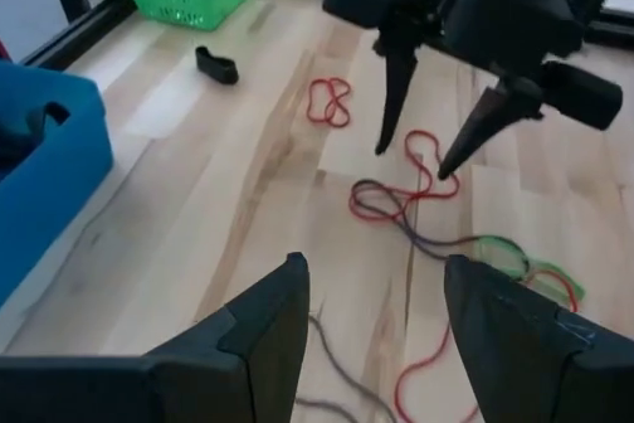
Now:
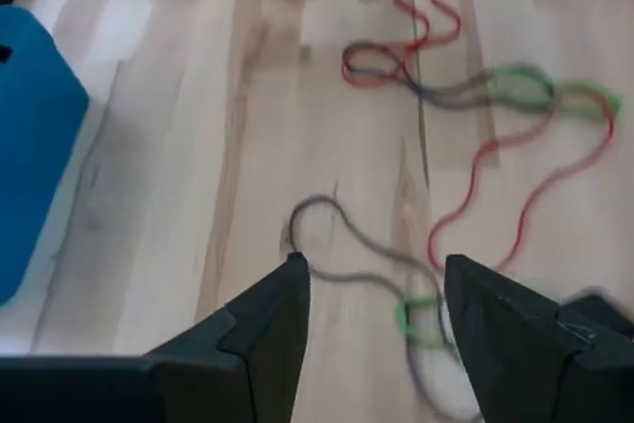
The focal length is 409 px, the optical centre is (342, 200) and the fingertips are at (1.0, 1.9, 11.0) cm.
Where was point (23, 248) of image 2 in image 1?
out of view
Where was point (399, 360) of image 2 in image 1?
out of view
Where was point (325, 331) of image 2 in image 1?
out of view
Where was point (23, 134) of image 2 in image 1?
[48, 185]
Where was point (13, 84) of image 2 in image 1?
[62, 141]
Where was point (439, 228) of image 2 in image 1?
[409, 373]
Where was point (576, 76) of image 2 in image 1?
[548, 260]
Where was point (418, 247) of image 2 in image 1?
[386, 388]
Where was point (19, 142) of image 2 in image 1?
[42, 193]
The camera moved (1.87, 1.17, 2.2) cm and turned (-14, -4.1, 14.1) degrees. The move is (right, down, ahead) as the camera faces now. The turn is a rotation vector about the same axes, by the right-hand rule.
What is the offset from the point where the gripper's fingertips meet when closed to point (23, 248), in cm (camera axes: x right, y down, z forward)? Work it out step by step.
Same point in image 1: out of view, so can't triangulate
Estimated depth ≈ 24.3 cm
Right of the camera ≈ -19.2 cm
Down from the camera ≈ 2.9 cm
From the fingertips = (right, down, depth) − fingertips = (-19.2, 2.9, 24.3) − (1.0, 1.9, 11.0) = (-20.2, 1.0, 13.3) cm
Between the fingers? no
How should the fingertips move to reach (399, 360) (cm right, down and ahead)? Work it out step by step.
Same point in image 1: out of view, so can't triangulate
Estimated depth ≈ 20.2 cm
Right of the camera = (x − centre x) × depth ÷ focal length = (399 − 342) × 20.2 ÷ 409 = 2.8 cm
Down from the camera = (y − centre y) × depth ÷ focal length = (360 − 200) × 20.2 ÷ 409 = 7.9 cm
From the fingertips = (right, down, depth) − fingertips = (2.8, 7.9, 20.2) − (1.0, 1.9, 11.0) = (1.8, 6.0, 9.2) cm
Between the fingers? no
